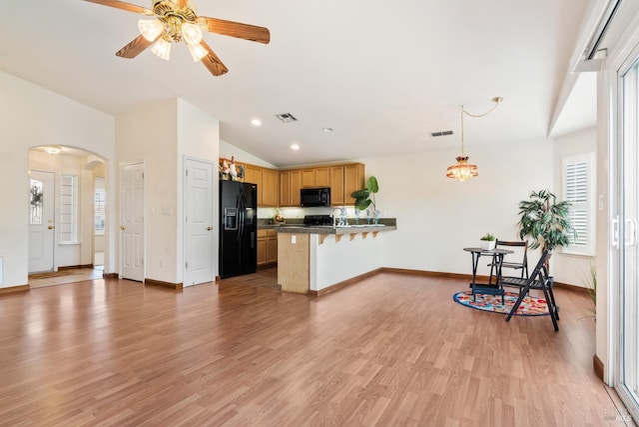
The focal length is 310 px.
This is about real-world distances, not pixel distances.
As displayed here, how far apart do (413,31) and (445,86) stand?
1085mm

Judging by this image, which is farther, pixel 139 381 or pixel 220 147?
pixel 220 147

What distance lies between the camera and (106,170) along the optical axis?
19.7 ft

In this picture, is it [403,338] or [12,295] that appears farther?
[12,295]

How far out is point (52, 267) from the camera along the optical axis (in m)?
6.71

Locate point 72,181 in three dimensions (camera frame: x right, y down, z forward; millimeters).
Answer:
(-5775, -747, 7234)

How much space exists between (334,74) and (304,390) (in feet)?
11.3

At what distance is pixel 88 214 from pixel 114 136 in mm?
2589

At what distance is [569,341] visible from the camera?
2.88 metres

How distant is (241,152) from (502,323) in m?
6.02

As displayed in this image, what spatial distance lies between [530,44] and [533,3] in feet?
1.75

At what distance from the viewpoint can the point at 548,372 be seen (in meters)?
2.29

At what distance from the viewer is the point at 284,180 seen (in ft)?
26.0

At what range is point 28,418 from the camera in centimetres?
172

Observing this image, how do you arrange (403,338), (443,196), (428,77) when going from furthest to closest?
1. (443,196)
2. (428,77)
3. (403,338)

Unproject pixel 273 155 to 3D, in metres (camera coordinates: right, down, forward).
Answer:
(-1.10, -1.38, 7.36)

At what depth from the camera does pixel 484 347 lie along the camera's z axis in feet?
8.95

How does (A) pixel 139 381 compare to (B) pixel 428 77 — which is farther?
(B) pixel 428 77

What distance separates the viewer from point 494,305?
13.3 feet

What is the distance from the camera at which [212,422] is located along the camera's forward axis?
1689 mm

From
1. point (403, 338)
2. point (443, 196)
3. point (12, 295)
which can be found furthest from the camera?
point (443, 196)

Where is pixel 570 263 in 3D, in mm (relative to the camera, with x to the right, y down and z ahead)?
(4072, 809, 5020)

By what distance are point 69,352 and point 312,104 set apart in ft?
13.3
